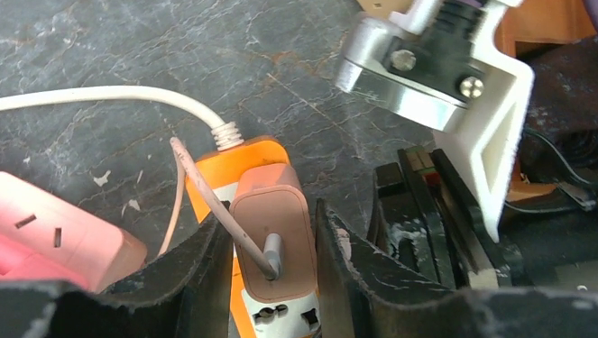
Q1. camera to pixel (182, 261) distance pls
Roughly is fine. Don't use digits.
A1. nine centimetres

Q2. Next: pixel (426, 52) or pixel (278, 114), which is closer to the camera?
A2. pixel (426, 52)

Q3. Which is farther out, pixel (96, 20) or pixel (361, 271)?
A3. pixel (96, 20)

